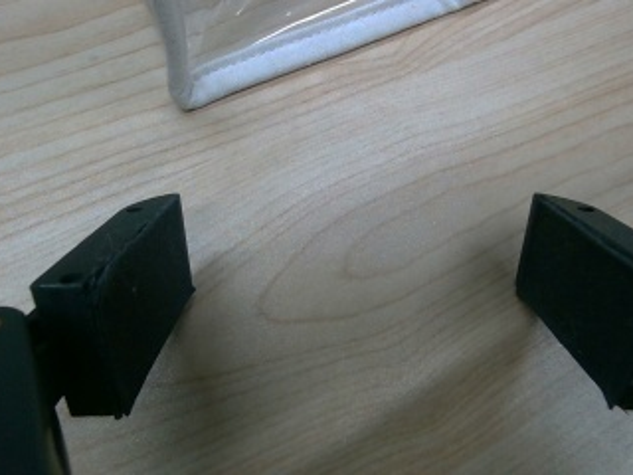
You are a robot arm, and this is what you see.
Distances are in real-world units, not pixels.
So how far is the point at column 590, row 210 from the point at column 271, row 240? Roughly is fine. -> My estimate is 69 millimetres.
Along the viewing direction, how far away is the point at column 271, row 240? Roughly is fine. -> The point at column 271, row 240 sits about 106 millimetres away.
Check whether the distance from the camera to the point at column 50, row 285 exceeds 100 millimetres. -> no
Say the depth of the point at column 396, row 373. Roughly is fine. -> Maybe 93 millimetres.
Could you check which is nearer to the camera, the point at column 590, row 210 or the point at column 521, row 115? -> The nearer one is the point at column 590, row 210.
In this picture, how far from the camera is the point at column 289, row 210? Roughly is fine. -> It's 110 millimetres away.
